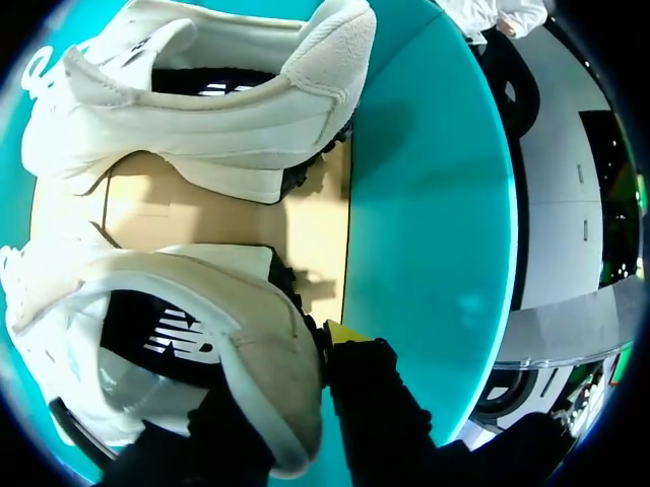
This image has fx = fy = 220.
The surface at (251, 222) farther than the surface at (460, 231) by?
=> by 75 mm
Could you estimate how far the surface at (437, 230) is from the camera?
=> It's about 92 mm away.
The surface at (374, 290) is less than 94 mm from camera, true?
=> nope
Is the surface at (403, 218) less than 300 mm out from the lens?
=> yep
What depth would a depth sensor at the camera report for the surface at (325, 296)?
=> Somewhere near 173 mm.
distance from camera to the surface at (303, 196)?
=> Roughly 167 mm.
How far from the surface at (325, 296) is the surface at (437, 230)?
=> Looks like 107 mm.
